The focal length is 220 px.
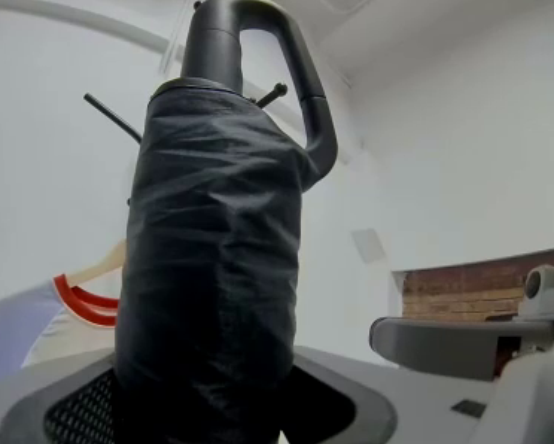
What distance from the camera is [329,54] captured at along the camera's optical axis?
1.900m

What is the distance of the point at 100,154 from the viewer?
527mm

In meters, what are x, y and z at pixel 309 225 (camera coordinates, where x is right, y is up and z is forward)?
(0.161, -0.018, 1.167)

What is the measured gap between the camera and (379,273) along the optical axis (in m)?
1.443

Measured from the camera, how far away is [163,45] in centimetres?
77.6

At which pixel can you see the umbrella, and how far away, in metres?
(209, 328), 0.064 metres

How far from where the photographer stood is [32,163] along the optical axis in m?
0.374

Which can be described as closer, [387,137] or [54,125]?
[54,125]

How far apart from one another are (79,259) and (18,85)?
2.137 feet

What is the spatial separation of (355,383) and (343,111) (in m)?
2.027

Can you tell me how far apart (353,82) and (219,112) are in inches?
97.01

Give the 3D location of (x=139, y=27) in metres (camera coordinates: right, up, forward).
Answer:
(-0.518, 0.871, 0.676)

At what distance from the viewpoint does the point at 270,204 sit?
8.1 centimetres

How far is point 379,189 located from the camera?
1.551 metres

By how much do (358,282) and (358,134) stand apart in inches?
46.09

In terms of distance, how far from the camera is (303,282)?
3.420 ft

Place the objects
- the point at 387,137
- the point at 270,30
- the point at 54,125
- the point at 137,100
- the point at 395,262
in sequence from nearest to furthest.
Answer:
the point at 270,30, the point at 54,125, the point at 137,100, the point at 395,262, the point at 387,137

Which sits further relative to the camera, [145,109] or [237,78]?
[145,109]
